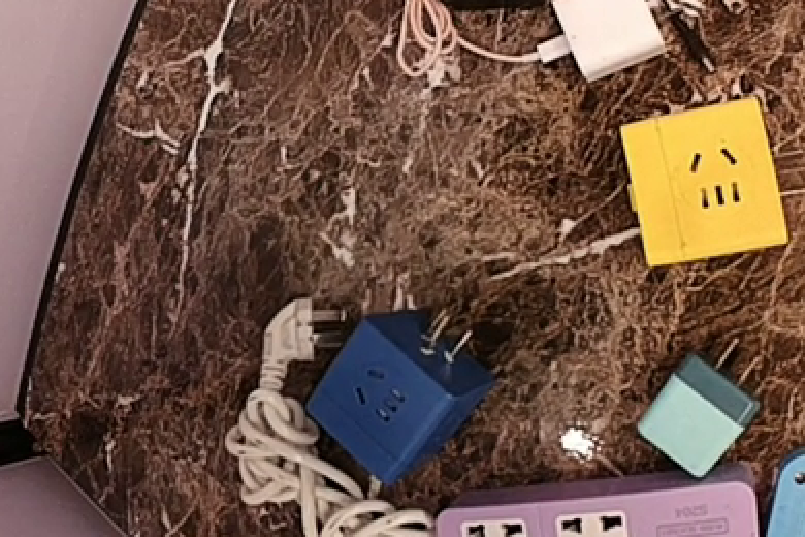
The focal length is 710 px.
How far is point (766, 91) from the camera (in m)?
0.29
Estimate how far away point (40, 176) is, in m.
0.51
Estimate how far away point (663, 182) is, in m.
0.26
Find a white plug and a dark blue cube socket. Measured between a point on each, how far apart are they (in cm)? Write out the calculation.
White plug: at (607, 25), depth ≈ 29.6 cm
Dark blue cube socket: at (393, 397), depth ≈ 32.4 cm
Offset across the image ≈ 19.6 cm
Depth offset = 32.4 - 29.6 = 2.8 cm
Straight-line distance = √(offset across the image² + depth offset²) = √(19.6² + 2.8²) = 19.8 cm
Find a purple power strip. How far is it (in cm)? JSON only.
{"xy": [645, 531], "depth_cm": 30.0}
